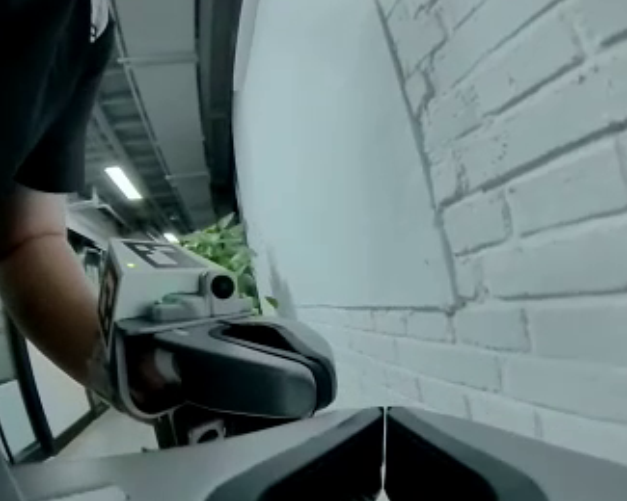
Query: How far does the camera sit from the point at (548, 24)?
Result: 0.161 metres or so.
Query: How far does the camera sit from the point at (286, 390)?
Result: 0.113 metres or so.
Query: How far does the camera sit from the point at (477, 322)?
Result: 0.301 metres or so.
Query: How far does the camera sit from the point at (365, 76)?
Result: 0.457 metres or so.
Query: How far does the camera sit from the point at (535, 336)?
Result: 0.225 metres or so.
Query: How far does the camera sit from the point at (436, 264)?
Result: 0.358 metres or so.
